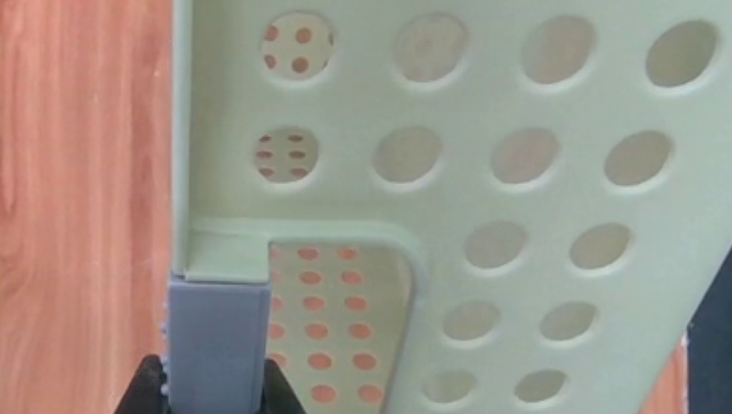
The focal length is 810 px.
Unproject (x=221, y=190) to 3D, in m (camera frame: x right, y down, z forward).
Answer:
(-0.018, -0.002, 0.100)

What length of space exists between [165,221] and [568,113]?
355 mm

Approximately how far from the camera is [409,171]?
0.103 m

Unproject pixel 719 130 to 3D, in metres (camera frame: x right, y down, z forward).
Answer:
(0.043, -0.009, 0.110)

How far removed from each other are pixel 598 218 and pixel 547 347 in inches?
0.97

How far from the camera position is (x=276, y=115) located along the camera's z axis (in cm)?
9.4

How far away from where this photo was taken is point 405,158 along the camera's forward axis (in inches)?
3.99

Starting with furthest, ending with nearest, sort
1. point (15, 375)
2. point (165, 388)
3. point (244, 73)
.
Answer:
1. point (15, 375)
2. point (165, 388)
3. point (244, 73)

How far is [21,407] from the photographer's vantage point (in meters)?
0.442

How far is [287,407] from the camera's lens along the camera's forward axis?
0.372 feet

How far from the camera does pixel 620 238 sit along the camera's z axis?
0.118 m

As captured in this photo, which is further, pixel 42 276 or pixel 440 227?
pixel 42 276

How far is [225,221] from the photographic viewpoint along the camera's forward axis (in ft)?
0.337

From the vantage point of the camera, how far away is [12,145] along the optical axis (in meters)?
0.461

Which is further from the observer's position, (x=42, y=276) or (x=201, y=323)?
(x=42, y=276)

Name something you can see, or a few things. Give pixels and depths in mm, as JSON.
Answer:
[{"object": "container", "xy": [534, 94], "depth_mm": 100}]

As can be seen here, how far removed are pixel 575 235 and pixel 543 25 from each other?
0.032 m
